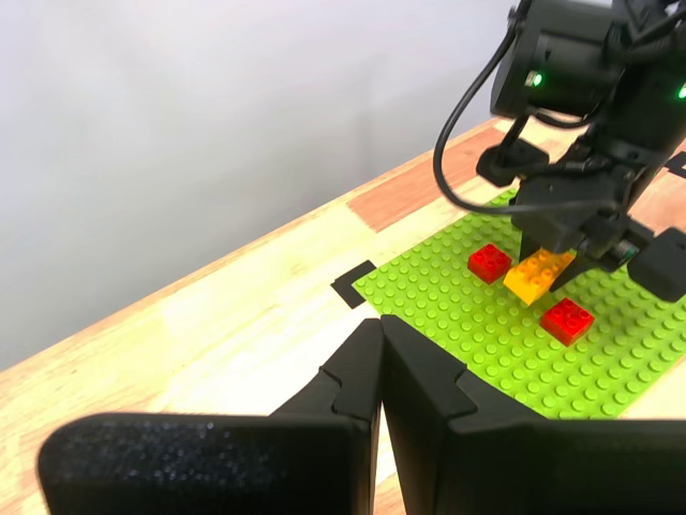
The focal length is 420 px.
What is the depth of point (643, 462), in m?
0.035
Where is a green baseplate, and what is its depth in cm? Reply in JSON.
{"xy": [586, 380], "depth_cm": 36.4}
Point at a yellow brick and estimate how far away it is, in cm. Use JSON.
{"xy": [530, 278], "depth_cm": 38.6}
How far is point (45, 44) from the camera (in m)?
0.721
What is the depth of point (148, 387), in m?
0.420
